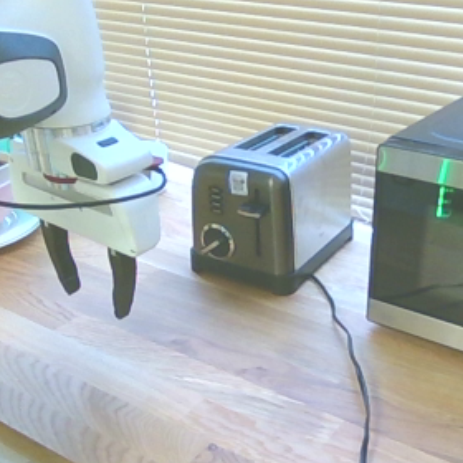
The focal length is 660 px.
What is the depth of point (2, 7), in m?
0.529
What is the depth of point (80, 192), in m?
0.659
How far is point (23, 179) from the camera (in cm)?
70.6
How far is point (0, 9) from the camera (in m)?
0.528
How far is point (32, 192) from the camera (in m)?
0.704
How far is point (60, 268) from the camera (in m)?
0.751
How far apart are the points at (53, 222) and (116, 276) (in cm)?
9.3
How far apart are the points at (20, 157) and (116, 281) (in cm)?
16.2
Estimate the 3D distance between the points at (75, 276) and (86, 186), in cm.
17.5
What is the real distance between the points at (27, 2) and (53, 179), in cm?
16.8
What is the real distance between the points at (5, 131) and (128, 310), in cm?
24.9
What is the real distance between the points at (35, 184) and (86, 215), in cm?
8.2
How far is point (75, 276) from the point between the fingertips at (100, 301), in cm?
4.4
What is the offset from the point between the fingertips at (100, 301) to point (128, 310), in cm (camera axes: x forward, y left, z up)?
-2.7, -4.0, -0.9
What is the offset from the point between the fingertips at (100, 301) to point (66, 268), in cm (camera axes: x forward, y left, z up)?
-0.3, 3.7, 3.8
